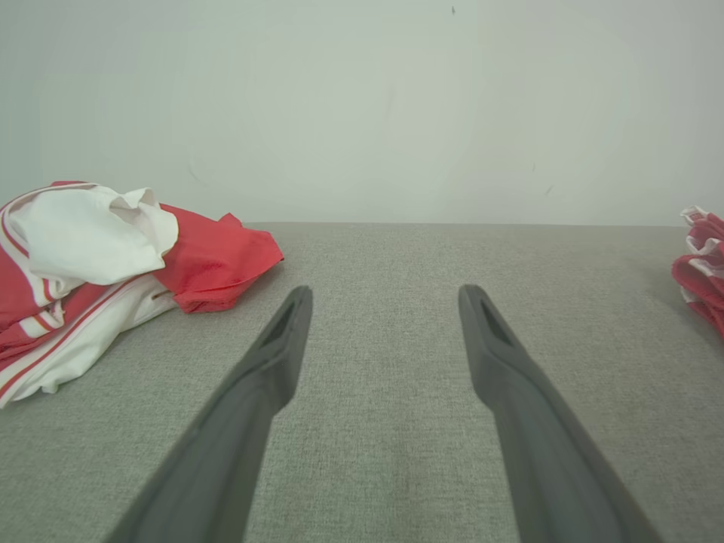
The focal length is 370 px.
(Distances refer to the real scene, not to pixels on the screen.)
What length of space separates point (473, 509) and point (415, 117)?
529 millimetres

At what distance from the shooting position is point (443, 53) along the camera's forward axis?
1.715ft

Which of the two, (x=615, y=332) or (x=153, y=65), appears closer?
(x=615, y=332)

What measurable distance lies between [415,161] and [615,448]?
1.616 ft

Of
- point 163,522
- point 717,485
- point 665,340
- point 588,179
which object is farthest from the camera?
point 588,179

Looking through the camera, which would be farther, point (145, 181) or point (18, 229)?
point (145, 181)

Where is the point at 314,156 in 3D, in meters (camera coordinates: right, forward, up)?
(-0.075, 0.598, 0.184)

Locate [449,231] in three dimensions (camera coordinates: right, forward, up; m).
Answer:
(0.105, 0.434, 0.048)

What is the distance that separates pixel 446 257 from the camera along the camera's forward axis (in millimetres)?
369

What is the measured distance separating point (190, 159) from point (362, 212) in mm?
292

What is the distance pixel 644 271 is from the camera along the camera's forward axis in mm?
335

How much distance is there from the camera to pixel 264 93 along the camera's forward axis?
0.560 meters

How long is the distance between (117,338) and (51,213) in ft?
0.347

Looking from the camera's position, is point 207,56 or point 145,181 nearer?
point 207,56

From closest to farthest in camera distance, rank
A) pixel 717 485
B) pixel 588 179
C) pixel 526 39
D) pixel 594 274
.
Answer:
pixel 717 485 < pixel 594 274 < pixel 526 39 < pixel 588 179

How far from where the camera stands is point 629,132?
1.813 ft

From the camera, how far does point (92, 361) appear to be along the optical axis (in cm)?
26.6

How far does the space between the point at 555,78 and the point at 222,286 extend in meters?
0.546

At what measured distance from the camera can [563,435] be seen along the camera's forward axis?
62 mm

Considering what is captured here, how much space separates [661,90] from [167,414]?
741 mm

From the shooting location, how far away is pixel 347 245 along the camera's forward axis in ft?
1.331

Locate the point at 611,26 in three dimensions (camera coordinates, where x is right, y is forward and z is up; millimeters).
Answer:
(350, 493, 347)

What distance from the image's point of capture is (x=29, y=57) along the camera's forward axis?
55.1 centimetres
